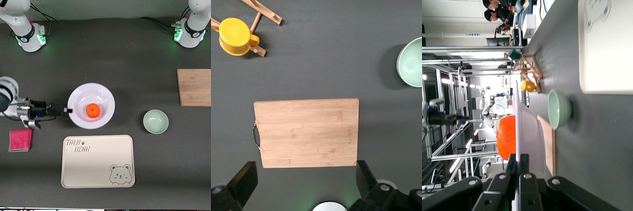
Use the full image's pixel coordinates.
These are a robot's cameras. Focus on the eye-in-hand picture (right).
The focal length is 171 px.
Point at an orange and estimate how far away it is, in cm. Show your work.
Position in the image: (506, 138)
Edge pixels: (505, 116), (506, 160)
Size in the image = √((506 - 505)² + (160 - 116)²) = 44 px
True size ≈ 5.6 cm
Depth = focal length × true size / size in the image = 171 × 5.6 / 44 = 21.8 cm
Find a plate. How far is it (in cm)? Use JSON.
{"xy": [528, 127], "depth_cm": 18.5}
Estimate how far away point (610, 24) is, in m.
0.34
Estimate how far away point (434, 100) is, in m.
0.77
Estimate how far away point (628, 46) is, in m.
0.29
